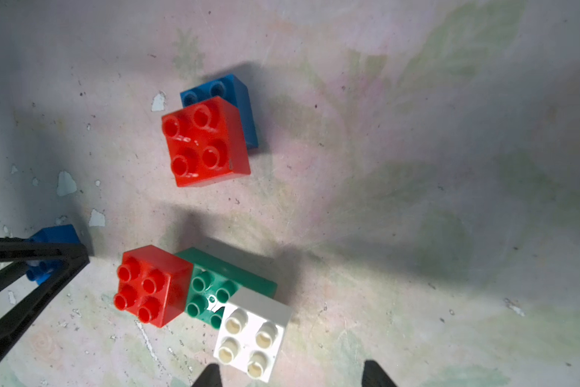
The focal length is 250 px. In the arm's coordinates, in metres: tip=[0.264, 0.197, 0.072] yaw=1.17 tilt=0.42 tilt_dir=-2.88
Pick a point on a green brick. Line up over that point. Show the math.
Green brick: pixel (220, 283)
Going straight down, the gripper lands at: (312, 300)
Gap right in the image ≈ -0.052 m
Gap up in the image ≈ 0.012 m
Image right, in the arm's axes = (cos(yaw), sin(yaw)) = (cos(1.17), sin(1.17)) = (0.390, 0.921)
Image up, in the arm's axes = (-sin(yaw), cos(yaw)) = (-0.921, 0.390)
Move = gap right × image right + gap up × image up = -0.052 × (0.390, 0.921) + 0.012 × (-0.921, 0.390) = (-0.031, -0.043) m
New position = tip + move = (0.264, 0.197) + (-0.031, -0.043) = (0.233, 0.154) m
Length of the move = √((-0.031)² + (-0.043)²) = 0.053 m
Lined up before moving (within 0.02 m)? 0.053 ≥ 0.02, so no
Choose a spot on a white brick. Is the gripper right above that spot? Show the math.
White brick: pixel (251, 337)
Going straight down, the gripper lands at: (312, 300)
Gap right in the image ≈ -0.024 m
Gap up in the image ≈ -0.005 m
Image right, in the arm's axes = (cos(yaw), sin(yaw)) = (cos(1.17), sin(1.17)) = (0.390, 0.921)
Image up, in the arm's axes = (-sin(yaw), cos(yaw)) = (-0.921, 0.390)
Move = gap right × image right + gap up × image up = -0.024 × (0.390, 0.921) + (-0.005) × (-0.921, 0.390) = (-0.005, -0.024) m
New position = tip + move = (0.264, 0.197) + (-0.005, -0.024) = (0.259, 0.173) m
Length of the move = √((-0.005)² + (-0.024)²) = 0.025 m
Lined up (within 0.02 m)? 0.025 ≥ 0.02, so no
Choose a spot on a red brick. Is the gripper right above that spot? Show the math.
Red brick: pixel (153, 283)
Going straight down, the gripper lands at: (312, 300)
Gap right in the image ≈ -0.080 m
Gap up in the image ≈ 0.016 m
Image right, in the arm's axes = (cos(yaw), sin(yaw)) = (cos(1.17), sin(1.17)) = (0.390, 0.921)
Image up, in the arm's axes = (-sin(yaw), cos(yaw)) = (-0.921, 0.390)
Move = gap right × image right + gap up × image up = -0.080 × (0.390, 0.921) + 0.016 × (-0.921, 0.390) = (-0.046, -0.067) m
New position = tip + move = (0.264, 0.197) + (-0.046, -0.067) = (0.218, 0.130) m
Length of the move = √((-0.046)² + (-0.067)²) = 0.081 m
Lined up (within 0.02 m)? 0.081 ≥ 0.02, so no
